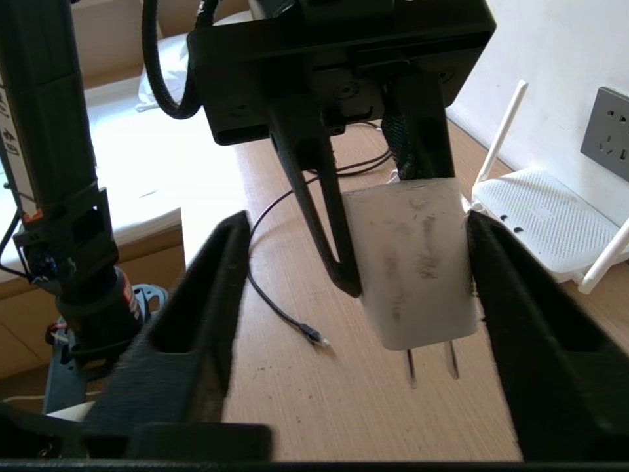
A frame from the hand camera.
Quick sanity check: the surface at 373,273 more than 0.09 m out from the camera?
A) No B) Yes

B

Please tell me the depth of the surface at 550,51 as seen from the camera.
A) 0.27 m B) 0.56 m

B

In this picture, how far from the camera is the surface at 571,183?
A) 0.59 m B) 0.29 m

A

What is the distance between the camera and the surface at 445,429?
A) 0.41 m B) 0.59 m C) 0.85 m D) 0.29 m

A

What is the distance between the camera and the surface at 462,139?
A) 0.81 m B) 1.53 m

A

